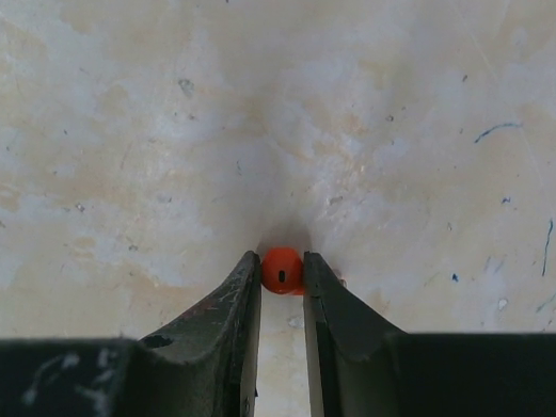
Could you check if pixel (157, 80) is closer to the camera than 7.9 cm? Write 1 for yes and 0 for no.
0
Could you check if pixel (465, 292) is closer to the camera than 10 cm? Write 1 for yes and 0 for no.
0
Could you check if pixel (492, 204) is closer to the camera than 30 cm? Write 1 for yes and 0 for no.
1
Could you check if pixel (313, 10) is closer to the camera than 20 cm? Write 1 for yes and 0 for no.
1
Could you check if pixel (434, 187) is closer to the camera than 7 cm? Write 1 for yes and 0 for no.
0
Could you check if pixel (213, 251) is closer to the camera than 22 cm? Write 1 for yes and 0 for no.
1
